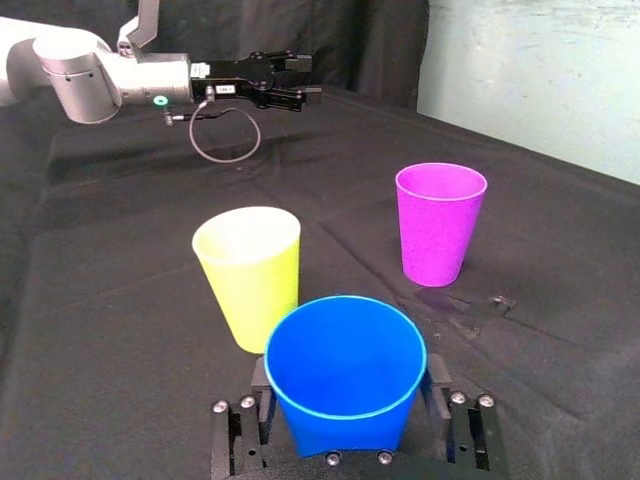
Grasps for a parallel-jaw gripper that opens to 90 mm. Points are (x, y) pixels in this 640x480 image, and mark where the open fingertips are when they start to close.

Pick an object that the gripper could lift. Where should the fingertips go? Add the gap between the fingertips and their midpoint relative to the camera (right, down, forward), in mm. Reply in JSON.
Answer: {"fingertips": [[380, 211], [495, 221]], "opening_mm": 84, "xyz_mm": [84, -23, 296]}

